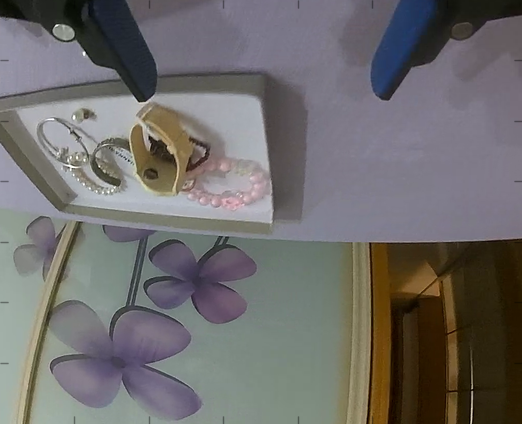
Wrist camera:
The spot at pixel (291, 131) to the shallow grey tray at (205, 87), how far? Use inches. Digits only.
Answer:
3.3
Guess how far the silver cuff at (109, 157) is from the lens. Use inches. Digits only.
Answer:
12.0
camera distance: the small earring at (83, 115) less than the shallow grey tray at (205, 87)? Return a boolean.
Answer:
false
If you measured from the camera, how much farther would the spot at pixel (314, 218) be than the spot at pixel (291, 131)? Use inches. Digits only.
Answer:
4.4
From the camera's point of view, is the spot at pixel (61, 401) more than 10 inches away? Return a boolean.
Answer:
true
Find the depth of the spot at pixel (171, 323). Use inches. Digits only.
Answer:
27.2
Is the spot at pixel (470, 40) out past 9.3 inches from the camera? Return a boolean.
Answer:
false
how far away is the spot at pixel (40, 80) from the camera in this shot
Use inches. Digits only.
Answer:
8.5
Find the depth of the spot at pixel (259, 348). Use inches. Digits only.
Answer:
25.5
